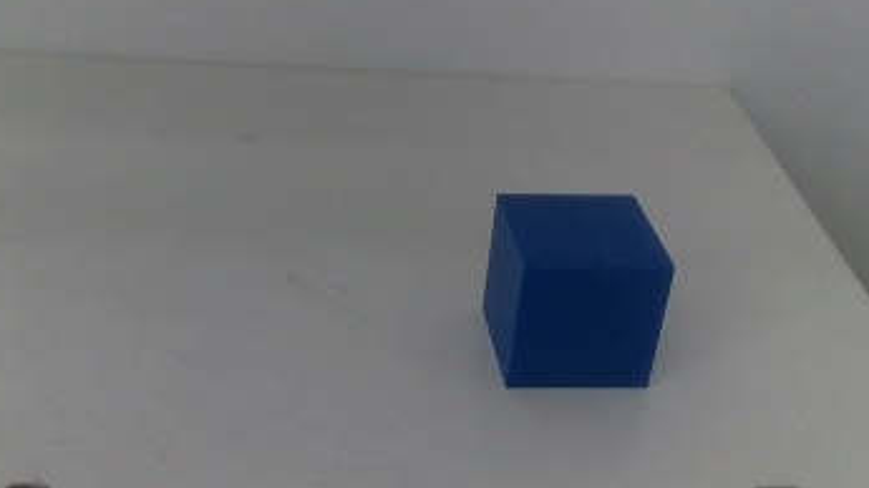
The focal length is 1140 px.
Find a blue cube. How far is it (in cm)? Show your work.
Pixel: (580, 262)
Opposite edges: (579, 197), (579, 386)
Span in pixels = 386 − 197 = 189 px
Real span ≈ 6.8 cm
Depth = focal length × real span ÷ span in pixels = 1140 × 6.8 ÷ 189 = 41.0 cm
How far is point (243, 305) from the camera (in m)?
0.44
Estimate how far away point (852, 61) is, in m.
0.65
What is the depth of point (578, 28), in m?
0.64
